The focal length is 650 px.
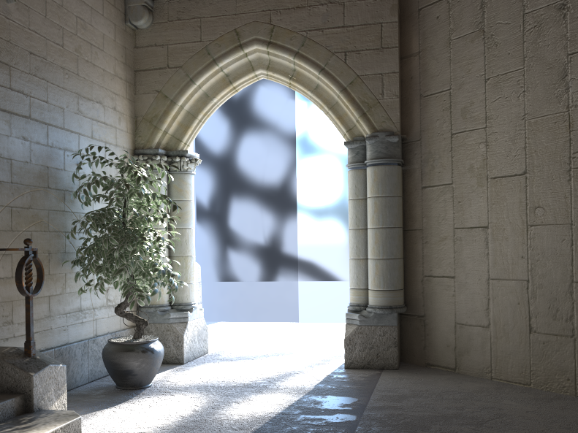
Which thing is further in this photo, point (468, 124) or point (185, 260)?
point (185, 260)

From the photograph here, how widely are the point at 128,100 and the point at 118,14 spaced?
65 cm

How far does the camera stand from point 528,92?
4152 millimetres

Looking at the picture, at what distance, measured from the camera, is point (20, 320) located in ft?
12.3

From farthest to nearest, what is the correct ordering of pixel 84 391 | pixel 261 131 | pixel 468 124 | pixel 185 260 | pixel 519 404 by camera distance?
1. pixel 261 131
2. pixel 185 260
3. pixel 468 124
4. pixel 84 391
5. pixel 519 404

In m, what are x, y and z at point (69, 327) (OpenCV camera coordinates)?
(-1.45, 0.74, 4.24)

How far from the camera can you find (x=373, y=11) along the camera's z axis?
493 cm

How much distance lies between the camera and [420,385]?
165 inches

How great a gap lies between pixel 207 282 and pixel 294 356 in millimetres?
6318

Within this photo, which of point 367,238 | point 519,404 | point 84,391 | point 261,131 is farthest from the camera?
point 261,131

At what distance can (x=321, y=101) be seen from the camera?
514 cm

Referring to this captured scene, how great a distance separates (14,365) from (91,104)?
6.96 ft

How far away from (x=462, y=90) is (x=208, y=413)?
281cm

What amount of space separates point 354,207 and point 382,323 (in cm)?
92

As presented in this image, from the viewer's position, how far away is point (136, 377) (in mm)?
4139

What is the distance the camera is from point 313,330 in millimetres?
7168

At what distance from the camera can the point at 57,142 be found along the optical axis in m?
4.20

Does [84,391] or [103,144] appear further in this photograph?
[103,144]

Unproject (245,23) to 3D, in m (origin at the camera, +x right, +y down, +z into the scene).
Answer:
(-0.34, -1.50, 5.14)

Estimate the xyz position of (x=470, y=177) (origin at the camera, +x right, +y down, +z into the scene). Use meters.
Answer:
(1.26, -0.27, 4.54)

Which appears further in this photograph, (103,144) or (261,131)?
(261,131)

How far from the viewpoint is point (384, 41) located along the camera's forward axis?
4.90 meters

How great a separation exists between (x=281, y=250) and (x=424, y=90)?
261cm
